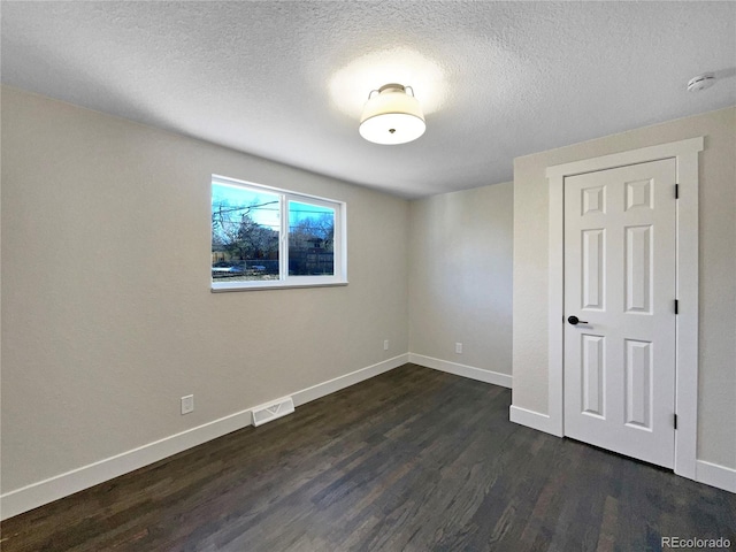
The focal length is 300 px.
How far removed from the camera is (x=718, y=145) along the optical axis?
1891 mm

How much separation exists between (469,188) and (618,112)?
6.04 ft

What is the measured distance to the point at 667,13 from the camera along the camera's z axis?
119cm

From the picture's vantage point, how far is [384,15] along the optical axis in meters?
1.20

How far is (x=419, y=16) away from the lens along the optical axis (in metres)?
1.20

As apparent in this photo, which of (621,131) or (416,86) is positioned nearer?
(416,86)

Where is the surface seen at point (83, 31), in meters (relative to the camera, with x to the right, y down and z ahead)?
(-1.18, -1.01, 1.26)

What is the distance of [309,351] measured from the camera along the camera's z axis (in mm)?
3145

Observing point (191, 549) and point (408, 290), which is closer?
point (191, 549)

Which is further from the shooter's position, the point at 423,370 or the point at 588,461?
the point at 423,370

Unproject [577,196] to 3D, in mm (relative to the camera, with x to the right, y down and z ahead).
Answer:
(1638, -624, 2381)

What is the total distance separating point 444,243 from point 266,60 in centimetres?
305

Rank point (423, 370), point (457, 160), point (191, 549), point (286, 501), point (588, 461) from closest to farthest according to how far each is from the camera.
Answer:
point (191, 549) → point (286, 501) → point (588, 461) → point (457, 160) → point (423, 370)

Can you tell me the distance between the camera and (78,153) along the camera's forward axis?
1.86 m

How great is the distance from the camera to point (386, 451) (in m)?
2.28

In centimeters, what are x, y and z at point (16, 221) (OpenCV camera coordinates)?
(-193, -30, 167)

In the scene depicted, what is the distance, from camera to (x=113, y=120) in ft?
6.47

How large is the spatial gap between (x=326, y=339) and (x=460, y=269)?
6.24 ft

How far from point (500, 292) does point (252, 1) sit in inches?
132

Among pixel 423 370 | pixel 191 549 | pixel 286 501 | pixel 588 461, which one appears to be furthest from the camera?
pixel 423 370

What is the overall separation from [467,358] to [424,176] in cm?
227

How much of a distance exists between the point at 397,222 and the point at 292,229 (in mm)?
1627

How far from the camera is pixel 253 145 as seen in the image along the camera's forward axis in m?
2.44
